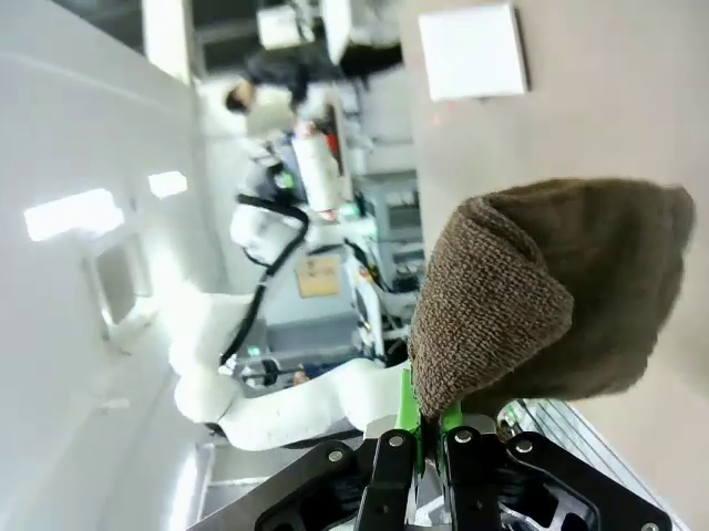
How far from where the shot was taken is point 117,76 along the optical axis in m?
2.965

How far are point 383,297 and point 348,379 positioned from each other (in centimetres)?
160.7

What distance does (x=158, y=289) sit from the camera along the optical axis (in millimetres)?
3466

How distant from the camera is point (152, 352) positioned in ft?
10.033

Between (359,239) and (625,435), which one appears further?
(359,239)

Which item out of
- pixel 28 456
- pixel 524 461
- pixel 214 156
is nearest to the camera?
pixel 524 461

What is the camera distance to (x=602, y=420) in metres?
0.345

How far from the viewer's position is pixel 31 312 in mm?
1643

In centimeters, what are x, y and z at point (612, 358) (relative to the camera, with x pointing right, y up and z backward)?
(12.7, -3.9, -16.3)

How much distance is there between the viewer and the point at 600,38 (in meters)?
0.250

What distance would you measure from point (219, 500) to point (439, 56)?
3.750 m

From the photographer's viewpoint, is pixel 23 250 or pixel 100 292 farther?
pixel 100 292

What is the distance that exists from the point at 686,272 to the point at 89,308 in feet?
9.184

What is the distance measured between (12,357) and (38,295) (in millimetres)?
423

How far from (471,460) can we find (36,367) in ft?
7.364

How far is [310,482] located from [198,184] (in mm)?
5811

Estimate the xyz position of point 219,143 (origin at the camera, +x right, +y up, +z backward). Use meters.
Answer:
(-1.888, 1.982, -5.535)

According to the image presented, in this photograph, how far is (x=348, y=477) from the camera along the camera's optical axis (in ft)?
0.305

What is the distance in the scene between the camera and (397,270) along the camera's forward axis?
7.375 feet

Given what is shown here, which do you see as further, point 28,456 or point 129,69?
point 129,69

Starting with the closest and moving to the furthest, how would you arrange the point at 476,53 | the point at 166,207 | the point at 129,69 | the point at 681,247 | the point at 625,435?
the point at 681,247 < the point at 625,435 < the point at 476,53 < the point at 129,69 < the point at 166,207

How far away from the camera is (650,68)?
210mm

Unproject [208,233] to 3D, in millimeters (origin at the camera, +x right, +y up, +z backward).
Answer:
(-1977, 621, -5493)
